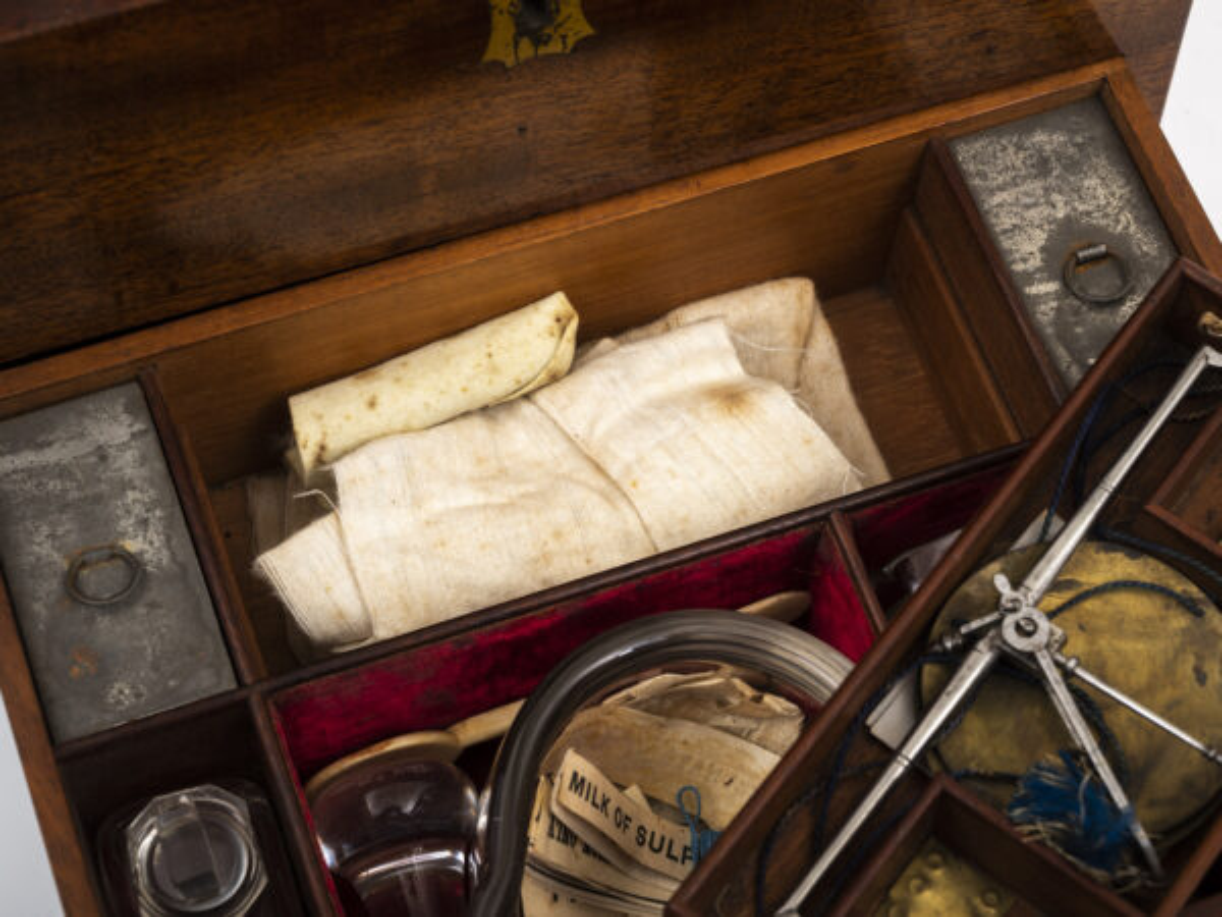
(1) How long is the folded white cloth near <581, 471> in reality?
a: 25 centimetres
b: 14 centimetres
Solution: b
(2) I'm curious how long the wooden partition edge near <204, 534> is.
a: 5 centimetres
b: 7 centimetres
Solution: b
